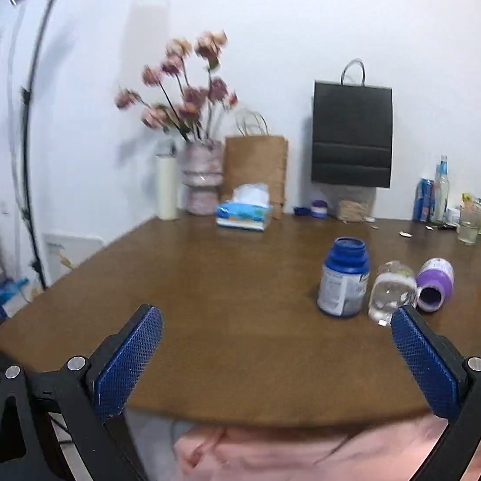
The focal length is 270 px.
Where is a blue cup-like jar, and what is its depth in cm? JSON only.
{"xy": [344, 272], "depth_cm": 32.9}
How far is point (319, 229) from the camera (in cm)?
76.9
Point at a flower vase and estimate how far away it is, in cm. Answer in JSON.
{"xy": [201, 159], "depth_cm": 80.1}
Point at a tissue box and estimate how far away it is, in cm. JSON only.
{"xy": [232, 214], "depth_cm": 72.2}
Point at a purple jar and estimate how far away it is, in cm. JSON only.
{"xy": [435, 280], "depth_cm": 33.8}
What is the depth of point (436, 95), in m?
0.838
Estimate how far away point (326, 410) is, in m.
0.200
